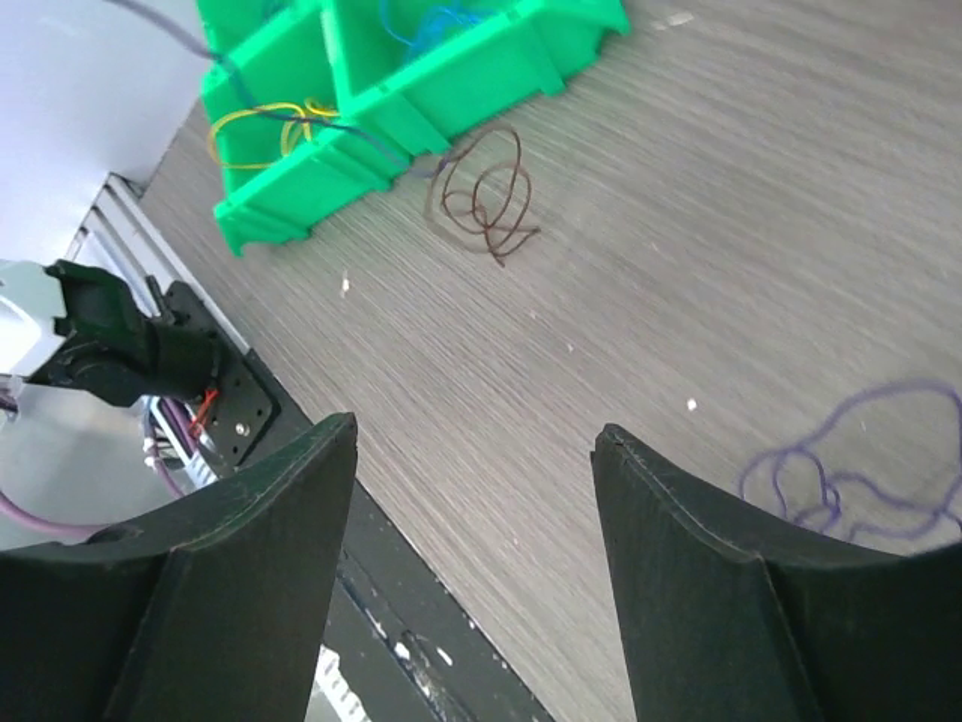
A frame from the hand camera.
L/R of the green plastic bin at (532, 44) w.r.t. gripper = right
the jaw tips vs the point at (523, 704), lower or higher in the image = higher
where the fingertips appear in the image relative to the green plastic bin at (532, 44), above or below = below
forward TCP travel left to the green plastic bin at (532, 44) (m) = 0.284
